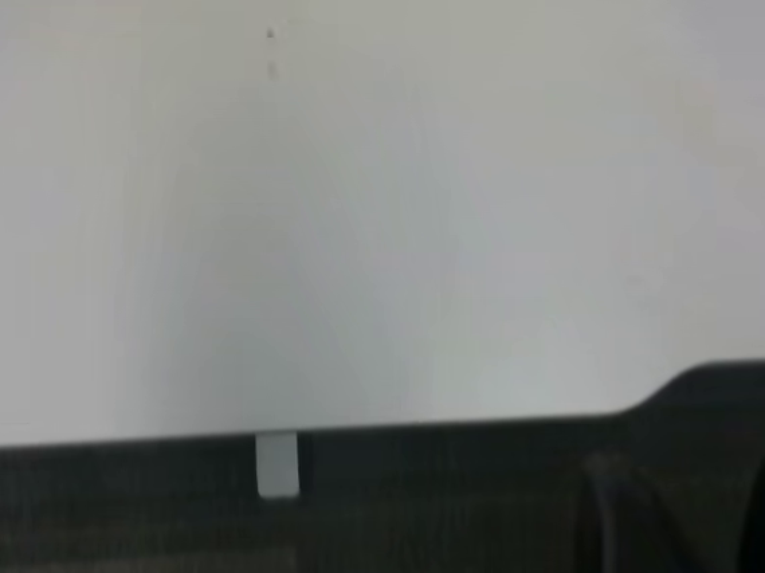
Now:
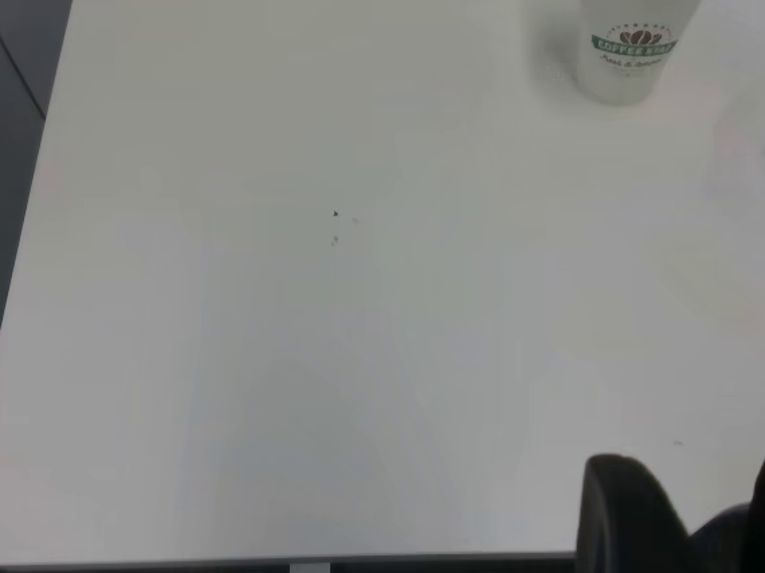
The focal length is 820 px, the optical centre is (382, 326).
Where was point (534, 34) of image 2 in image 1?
out of view
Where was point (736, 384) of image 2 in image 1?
[709, 234]
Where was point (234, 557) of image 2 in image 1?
[182, 432]
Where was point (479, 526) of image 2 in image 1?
[437, 393]
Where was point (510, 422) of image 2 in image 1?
[471, 281]
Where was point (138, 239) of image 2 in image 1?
[47, 74]
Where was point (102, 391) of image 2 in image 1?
[23, 255]
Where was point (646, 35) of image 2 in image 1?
out of view
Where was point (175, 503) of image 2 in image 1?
[115, 377]
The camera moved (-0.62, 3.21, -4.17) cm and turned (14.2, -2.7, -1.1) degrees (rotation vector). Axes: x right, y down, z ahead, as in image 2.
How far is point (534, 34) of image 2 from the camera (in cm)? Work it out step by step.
In image 1: out of view, so can't triangulate
Depth by eye ≈ 63.8 cm
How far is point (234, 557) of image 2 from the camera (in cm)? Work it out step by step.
In image 1: (182, 432)
Lens distortion: small
Corrected for the turn = (182, 432) rotated by (-14.2, 2.7, 1.1) degrees = (207, 644)
Shift in y = 644 − 557 = 87 px
Pixels from centre = 644 − 326 = 318 px
Depth = (focal length × move down − pixels from centre × move ahead) ÷ shift = (820 × 3.21 − 318 × (-4.17)) ÷ 87 = (2632.2 − (-1326.06)) ÷ 87 = 3958.26 ÷ 87 = 45.5 cm
